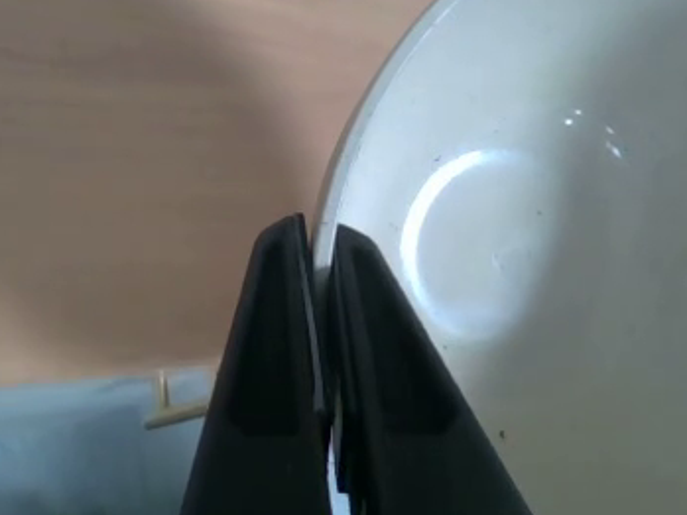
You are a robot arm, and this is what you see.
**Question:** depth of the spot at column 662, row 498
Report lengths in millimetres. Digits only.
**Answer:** 155

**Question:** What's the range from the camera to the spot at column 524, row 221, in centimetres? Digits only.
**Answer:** 17.4

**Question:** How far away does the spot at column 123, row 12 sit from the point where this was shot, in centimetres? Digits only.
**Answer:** 21.7

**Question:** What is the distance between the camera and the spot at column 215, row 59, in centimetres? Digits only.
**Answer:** 23.5

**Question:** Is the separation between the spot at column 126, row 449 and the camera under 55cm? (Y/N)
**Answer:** N

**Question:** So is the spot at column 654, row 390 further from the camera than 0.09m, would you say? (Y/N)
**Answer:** Y

